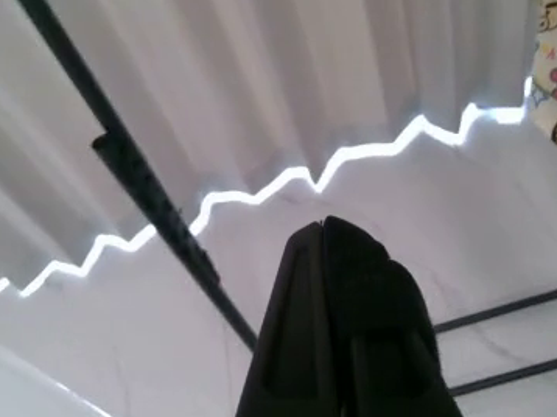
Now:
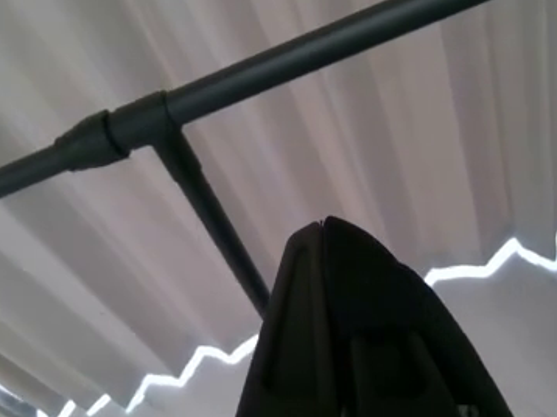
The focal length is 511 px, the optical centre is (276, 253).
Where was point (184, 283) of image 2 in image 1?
[72, 149]
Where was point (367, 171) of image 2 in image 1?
[260, 18]
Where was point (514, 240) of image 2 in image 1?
[421, 116]
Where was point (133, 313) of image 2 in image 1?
[19, 183]
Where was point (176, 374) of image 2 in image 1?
[77, 263]
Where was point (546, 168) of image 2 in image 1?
[449, 28]
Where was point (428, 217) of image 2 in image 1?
[329, 80]
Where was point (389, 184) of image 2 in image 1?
[285, 35]
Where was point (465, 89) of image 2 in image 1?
out of view
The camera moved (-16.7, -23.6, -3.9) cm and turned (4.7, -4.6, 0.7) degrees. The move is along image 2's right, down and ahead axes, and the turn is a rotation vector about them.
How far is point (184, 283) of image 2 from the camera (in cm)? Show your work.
Same point in image 1: (72, 149)
Lens distortion: small
Corrected for the turn = (72, 149) rotated by (-4.7, 4.6, -0.7) degrees = (120, 196)
Disparity in y = 196 − 283 = -87 px
Pixels from centre = 196 − 253 = -57 px
Depth = (focal length × move down − pixels from centre × move ahead) ÷ disparity = (511 × (-23.6) − (-57) × (-3.9)) ÷ (-87) = (-12059.6 − 222.3) ÷ (-87) = -12281.9 ÷ (-87) = 141.2 cm
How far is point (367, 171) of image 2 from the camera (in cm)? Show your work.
Same point in image 1: (260, 18)
Lens distortion: small
Corrected for the turn = (260, 18) rotated by (-4.7, 4.6, -0.7) degrees = (298, 67)
Disparity in y = 67 − 171 = -104 px
Pixels from centre = 67 − 253 = -186 px
Depth = (focal length × move down − pixels from centre × move ahead) ÷ disparity = (511 × (-23.6) − (-186) × (-3.9)) ÷ (-104) = (-12059.6 − 725.4) ÷ (-104) = -12785 ÷ (-104) = 122.9 cm
